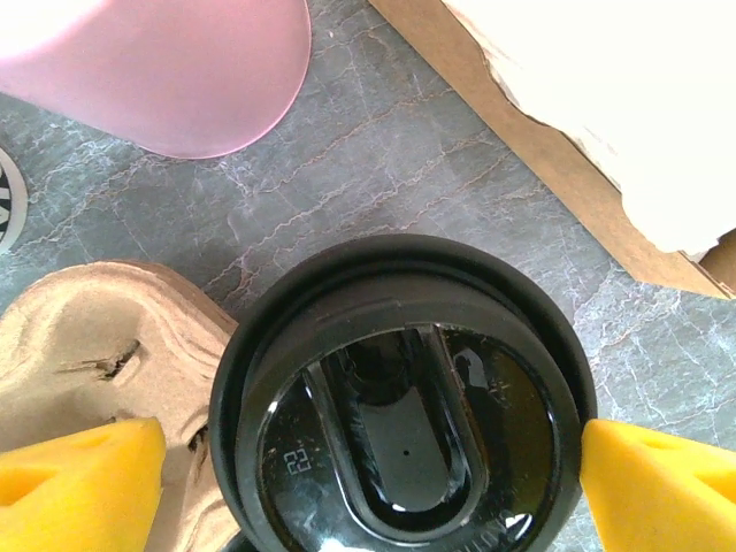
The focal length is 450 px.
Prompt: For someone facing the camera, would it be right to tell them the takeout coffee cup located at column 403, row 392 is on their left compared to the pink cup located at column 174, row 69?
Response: yes

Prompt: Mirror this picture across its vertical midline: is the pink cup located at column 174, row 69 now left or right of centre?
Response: right

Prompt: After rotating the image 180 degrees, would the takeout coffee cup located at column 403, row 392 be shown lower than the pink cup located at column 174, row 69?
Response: no

